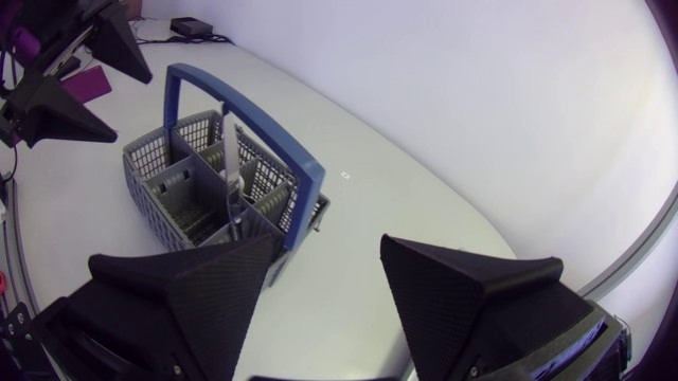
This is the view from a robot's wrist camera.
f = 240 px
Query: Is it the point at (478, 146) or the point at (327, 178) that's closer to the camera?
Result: The point at (327, 178)
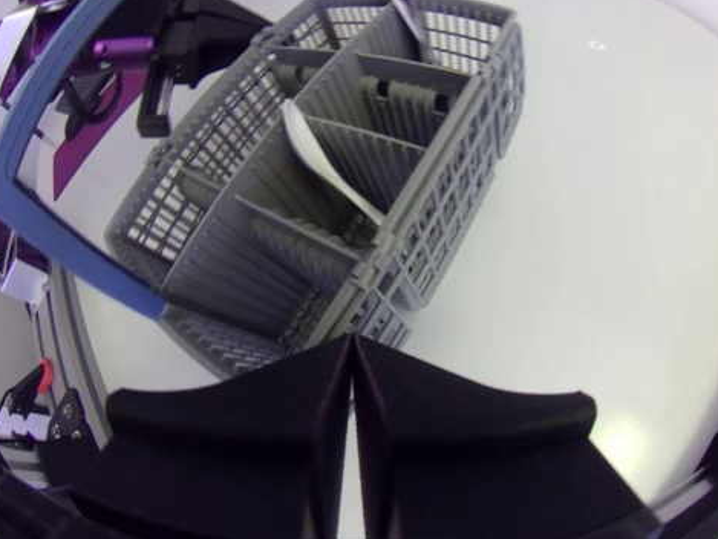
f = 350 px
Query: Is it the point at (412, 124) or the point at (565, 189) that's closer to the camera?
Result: The point at (412, 124)
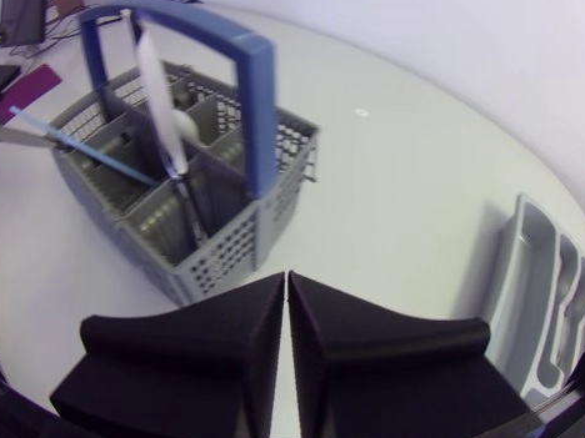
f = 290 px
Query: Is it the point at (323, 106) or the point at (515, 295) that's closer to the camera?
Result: The point at (515, 295)
